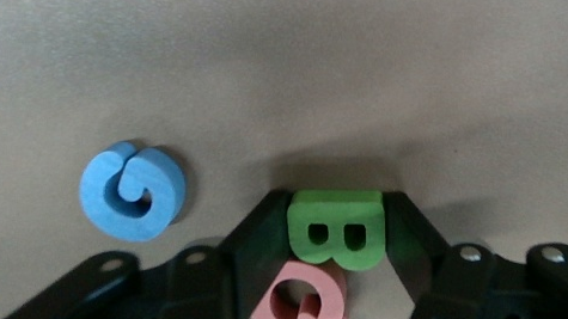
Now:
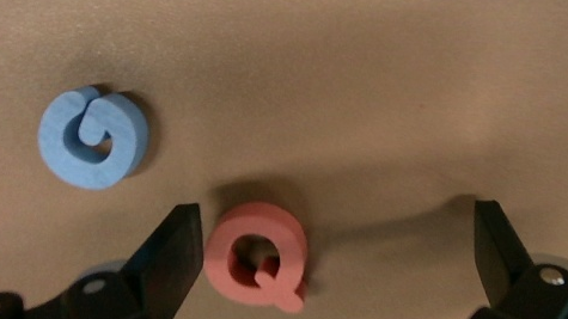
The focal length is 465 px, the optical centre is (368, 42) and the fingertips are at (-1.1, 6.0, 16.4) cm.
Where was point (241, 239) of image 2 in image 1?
[283, 282]
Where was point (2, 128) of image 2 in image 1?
[44, 185]
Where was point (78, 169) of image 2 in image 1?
[120, 223]
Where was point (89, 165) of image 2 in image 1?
[130, 219]
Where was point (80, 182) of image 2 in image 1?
[124, 235]
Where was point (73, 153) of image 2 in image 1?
[114, 209]
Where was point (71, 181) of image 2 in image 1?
[114, 234]
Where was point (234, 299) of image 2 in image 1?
out of view
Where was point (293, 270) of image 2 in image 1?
[334, 311]
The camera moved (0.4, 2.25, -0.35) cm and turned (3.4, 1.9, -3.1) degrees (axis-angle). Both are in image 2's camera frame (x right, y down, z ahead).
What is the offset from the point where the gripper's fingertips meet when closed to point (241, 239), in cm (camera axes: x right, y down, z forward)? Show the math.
Match in image 1: (283, 282)
Lens distortion: small
With the camera's turn undone = (283, 282) rotated by (-3.4, -1.9, 3.1) degrees = (250, 314)
Parallax in y = 314 - 239 = 75 px
Pixels from centre = 314 - 42 = 272 px
Depth = (focal length × move down - pixels from centre × move ahead) / parallax = (465 × 2.25 - 272 × (-0.35)) / 75 = (1046.25 - (-95.2)) / 75 = 1141.45 / 75 = 15.2 cm
Right of the camera = (x - centre x) × depth / focal length = (241 - 368) × 15.2 / 465 = -4.2 cm
Down from the camera = (y - centre y) × depth / focal length = (239 - 42) × 15.2 / 465 = 6.4 cm
Offset = (right, down, depth) - fingertips = (-4.2, 6.4, 15.2) - (-1.1, 6.0, 16.4) = (-3.1, 0.4, -1.2) cm
Would the fingertips close on that exact spot? maybe
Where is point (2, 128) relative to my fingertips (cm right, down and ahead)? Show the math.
Match in image 1: (44, 185)
Lens distortion: small
With the camera's turn undone = (44, 185) rotated by (-3.4, -1.9, 3.1) degrees = (5, 201)
Parallax in y = 201 - 128 = 73 px
Pixels from centre = 201 - 42 = 159 px
Depth = (focal length × move down - pixels from centre × move ahead) / parallax = (465 × 2.25 - 159 × (-0.35)) / 73 = (1046.25 - (-55.65)) / 73 = 1101.9 / 73 = 15.1 cm
Right of the camera ≈ -12.0 cm
Down from the camera ≈ 2.9 cm
Offset = (right, down, depth) - fingertips = (-12.0, 2.9, 15.1) - (-1.1, 6.0, 16.4) = (-10.9, -3.1, -1.3) cm
Would the fingertips close on that exact spot? no
